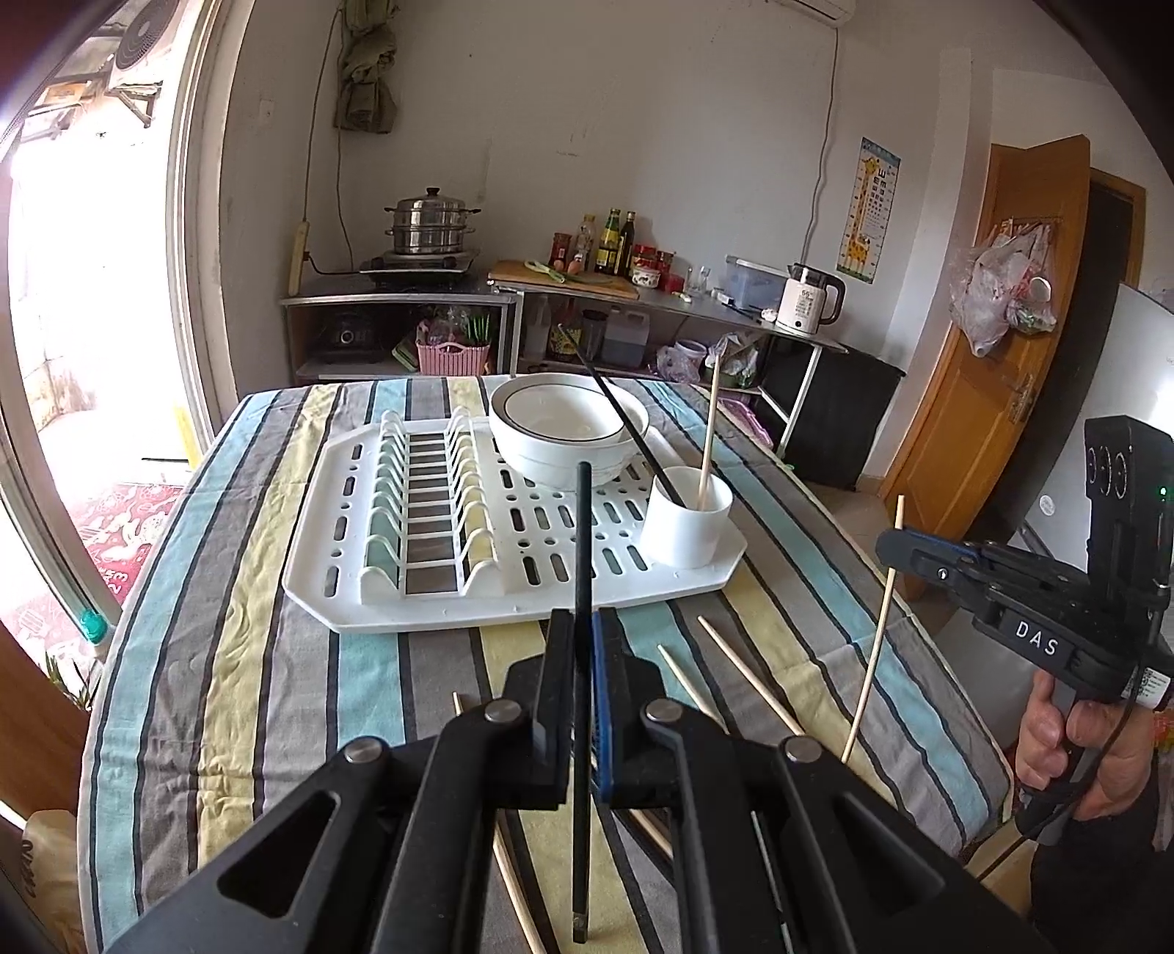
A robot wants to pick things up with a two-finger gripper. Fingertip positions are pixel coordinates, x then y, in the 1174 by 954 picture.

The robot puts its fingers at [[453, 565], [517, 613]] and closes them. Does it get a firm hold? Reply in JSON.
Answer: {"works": true}

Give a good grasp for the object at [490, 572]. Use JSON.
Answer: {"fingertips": [[459, 582], [511, 591]]}

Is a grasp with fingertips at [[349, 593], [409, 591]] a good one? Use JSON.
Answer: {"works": true}

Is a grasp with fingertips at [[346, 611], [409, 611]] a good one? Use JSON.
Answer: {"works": false, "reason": "misses"}

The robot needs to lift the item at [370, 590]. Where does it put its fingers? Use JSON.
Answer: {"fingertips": [[338, 595], [420, 590]]}

